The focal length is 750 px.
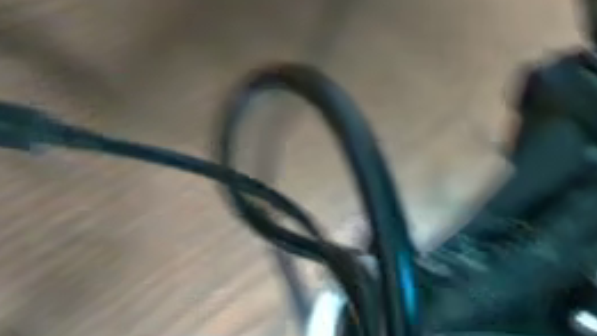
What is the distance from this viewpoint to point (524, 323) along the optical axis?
0.196m

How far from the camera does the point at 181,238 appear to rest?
30.6cm

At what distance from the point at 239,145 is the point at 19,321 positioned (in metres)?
0.122

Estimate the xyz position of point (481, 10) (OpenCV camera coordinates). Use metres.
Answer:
(0.137, -0.118, 0.544)

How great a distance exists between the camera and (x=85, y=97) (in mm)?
283

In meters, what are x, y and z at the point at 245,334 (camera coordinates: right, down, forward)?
(-0.022, 0.072, 0.322)

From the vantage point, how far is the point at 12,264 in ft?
0.830

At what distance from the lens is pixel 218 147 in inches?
12.85

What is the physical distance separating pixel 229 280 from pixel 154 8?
0.381 ft

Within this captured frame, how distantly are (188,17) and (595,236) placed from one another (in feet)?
0.678

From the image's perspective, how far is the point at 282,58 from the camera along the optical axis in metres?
0.368

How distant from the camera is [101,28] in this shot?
29.2 centimetres

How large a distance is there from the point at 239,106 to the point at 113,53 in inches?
2.32

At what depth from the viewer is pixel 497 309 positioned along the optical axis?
18.8cm

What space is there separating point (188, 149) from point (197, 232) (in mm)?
34

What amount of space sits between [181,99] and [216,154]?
2.7 cm

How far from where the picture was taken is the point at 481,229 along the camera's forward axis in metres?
0.188

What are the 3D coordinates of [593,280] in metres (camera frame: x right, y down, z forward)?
(0.078, 0.030, 0.187)
